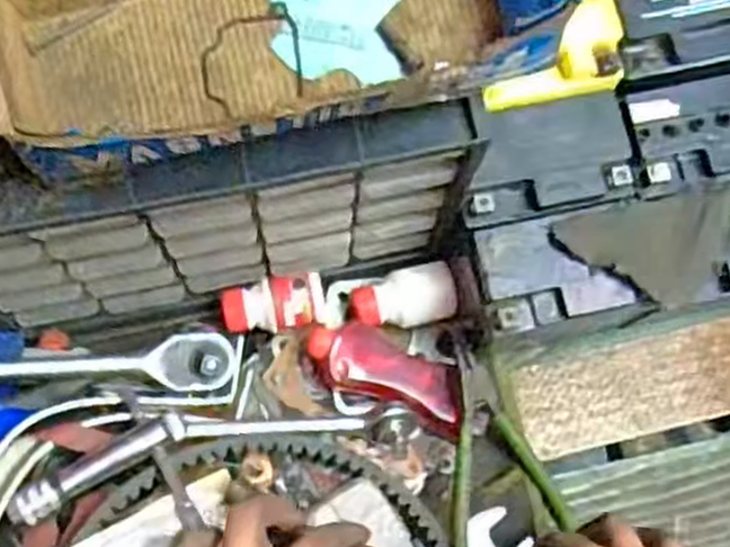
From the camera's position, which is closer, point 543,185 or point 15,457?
point 15,457

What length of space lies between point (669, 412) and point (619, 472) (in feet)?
0.182

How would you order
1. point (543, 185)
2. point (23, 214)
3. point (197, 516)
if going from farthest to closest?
point (543, 185)
point (197, 516)
point (23, 214)

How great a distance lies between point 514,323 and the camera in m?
0.519

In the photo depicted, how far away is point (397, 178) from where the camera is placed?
47.2 centimetres

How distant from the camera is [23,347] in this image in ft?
1.810

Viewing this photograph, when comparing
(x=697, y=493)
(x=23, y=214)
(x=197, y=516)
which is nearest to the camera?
(x=23, y=214)

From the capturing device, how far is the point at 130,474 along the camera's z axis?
0.503 meters

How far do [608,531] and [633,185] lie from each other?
0.697 ft

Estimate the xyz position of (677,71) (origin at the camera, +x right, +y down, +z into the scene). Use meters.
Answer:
(0.191, -0.123, 0.549)

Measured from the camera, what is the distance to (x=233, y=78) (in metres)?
0.425

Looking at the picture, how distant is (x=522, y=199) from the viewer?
0.539 m

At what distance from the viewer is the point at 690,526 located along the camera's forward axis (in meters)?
0.591

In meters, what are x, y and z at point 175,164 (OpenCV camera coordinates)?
(-0.091, -0.051, 0.414)

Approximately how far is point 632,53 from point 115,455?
39.8 cm

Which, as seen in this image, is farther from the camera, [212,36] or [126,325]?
[126,325]

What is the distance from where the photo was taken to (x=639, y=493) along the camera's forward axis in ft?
1.949

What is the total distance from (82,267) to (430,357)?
0.247 m

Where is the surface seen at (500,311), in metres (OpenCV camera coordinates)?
(0.080, 0.023, 0.519)

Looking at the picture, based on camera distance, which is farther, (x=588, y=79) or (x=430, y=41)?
(x=588, y=79)

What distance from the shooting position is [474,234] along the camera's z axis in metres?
0.531

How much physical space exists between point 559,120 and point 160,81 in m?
0.252

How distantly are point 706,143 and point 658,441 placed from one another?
8.36 inches
